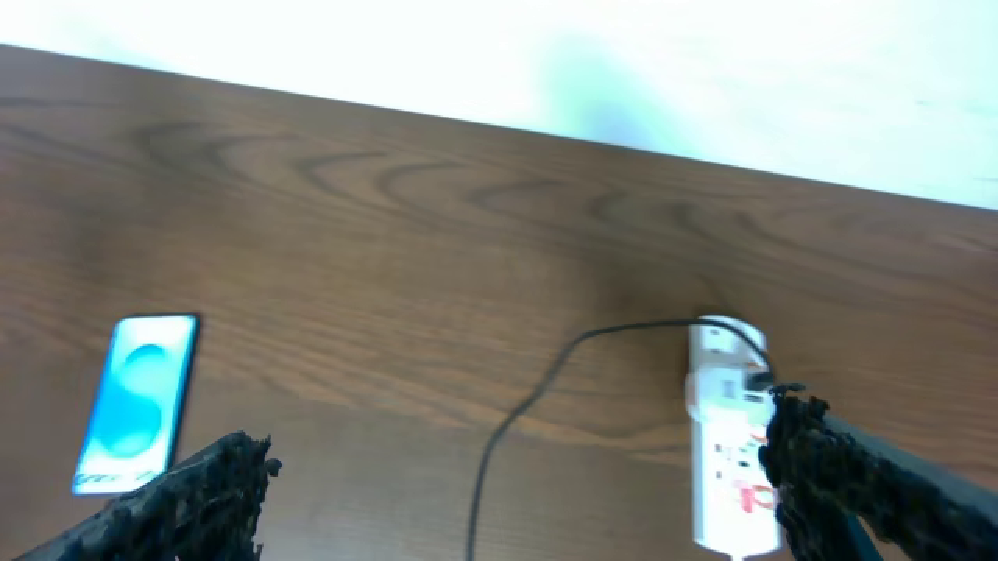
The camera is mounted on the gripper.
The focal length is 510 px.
Actual length of the phone @ 127,452, please. Answer in a sentence. Answer: That's around 6.1 inches.
